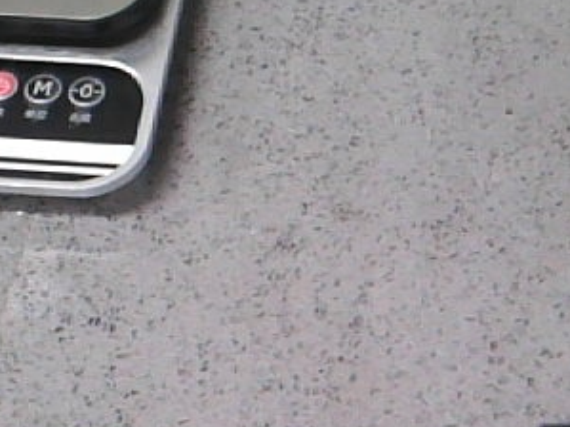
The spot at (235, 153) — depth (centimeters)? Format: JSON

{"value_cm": 32.3}

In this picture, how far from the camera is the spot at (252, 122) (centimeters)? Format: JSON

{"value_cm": 33.0}

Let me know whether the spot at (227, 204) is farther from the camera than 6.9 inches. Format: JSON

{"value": true}

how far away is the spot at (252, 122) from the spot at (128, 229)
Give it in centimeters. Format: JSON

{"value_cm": 5.9}

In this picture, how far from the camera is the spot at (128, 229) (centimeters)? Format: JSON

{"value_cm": 30.8}

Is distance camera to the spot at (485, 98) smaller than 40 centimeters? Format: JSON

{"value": true}

